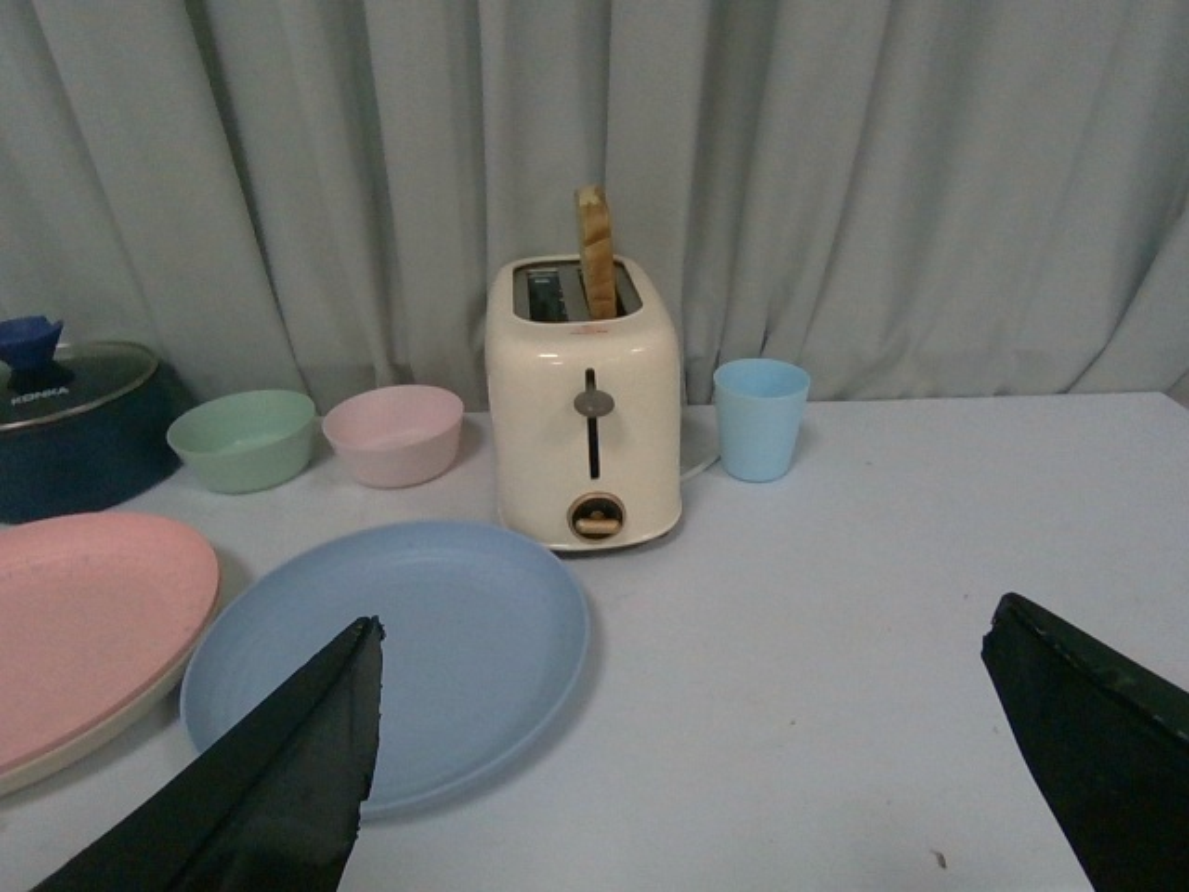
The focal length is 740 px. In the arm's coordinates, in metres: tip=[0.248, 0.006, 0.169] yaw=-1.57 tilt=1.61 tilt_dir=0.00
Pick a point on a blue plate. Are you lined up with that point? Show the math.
Blue plate: pixel (485, 617)
Spot straight below the gripper: below the picture
Offset right in the picture ≈ -0.086 m
Offset up in the picture ≈ 0.297 m
Picture right, in the arm's axes = (cos(yaw), sin(yaw)) = (cos(-1.57), sin(-1.57)) = (0.001, -1.000)
Picture up, in the arm's axes = (-sin(yaw), cos(yaw)) = (1.000, 0.001)
Move = offset right × picture right + offset up × picture up = -0.086 × (0.001, -1.000) + 0.297 × (1.000, 0.001) = (0.297, 0.086) m
New position = tip + move = (0.248, 0.006) + (0.297, 0.086) = (0.545, 0.092) m
Distance to move = √(0.297² + 0.086²) = 0.309 m
Lined up (within 0.02 m)? 0.309 ≥ 0.02, so no
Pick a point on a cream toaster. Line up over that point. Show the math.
Cream toaster: pixel (584, 389)
Spot straight below the gripper: below the picture
Offset right in the picture ≈ -0.018 m
Offset up in the picture ≈ 0.350 m
Picture right, in the arm's axes = (cos(yaw), sin(yaw)) = (cos(-1.57), sin(-1.57)) = (0.001, -1.000)
Picture up, in the arm's axes = (-sin(yaw), cos(yaw)) = (1.000, 0.001)
Move = offset right × picture right + offset up × picture up = -0.018 × (0.001, -1.000) + 0.350 × (1.000, 0.001) = (0.350, 0.018) m
New position = tip + move = (0.248, 0.006) + (0.350, 0.018) = (0.598, 0.024) m
Distance to move = √(0.350² + 0.018²) = 0.350 m
Lined up before the move (within 0.02 m)? 0.350 ≥ 0.02, so no
